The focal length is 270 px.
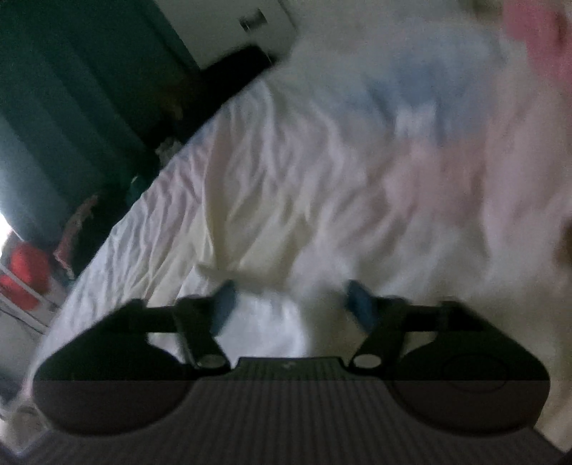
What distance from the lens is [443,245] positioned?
192 millimetres

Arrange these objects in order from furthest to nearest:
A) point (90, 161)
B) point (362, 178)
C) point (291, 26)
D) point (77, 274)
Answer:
point (90, 161), point (291, 26), point (77, 274), point (362, 178)

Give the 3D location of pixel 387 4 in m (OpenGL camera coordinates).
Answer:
(0.275, 0.626, -0.527)

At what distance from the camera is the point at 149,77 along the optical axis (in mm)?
1382

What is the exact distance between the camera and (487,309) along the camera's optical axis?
0.141 metres

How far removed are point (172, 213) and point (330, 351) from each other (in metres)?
0.380

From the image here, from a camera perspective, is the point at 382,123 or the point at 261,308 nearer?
the point at 261,308

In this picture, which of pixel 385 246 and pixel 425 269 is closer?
pixel 425 269

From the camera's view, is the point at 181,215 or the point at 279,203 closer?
the point at 279,203

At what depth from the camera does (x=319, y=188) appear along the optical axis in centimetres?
31.6

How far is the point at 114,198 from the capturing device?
1022 millimetres

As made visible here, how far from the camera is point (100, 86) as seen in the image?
115.0cm

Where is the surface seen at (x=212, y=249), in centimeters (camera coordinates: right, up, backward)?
(-9.8, -3.2, -32.7)

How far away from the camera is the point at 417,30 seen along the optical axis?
46.5cm

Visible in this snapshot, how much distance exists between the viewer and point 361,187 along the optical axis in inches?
11.18

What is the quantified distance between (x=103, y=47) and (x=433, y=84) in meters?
1.827

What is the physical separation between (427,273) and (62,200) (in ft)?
5.494

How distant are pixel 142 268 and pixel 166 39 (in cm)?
181.3

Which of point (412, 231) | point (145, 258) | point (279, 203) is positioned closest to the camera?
point (412, 231)

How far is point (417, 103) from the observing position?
1.077 ft

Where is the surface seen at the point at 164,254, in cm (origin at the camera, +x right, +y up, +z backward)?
(-19.8, -4.7, -38.5)

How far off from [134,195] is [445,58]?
1.144 m

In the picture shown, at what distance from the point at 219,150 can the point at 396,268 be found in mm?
422
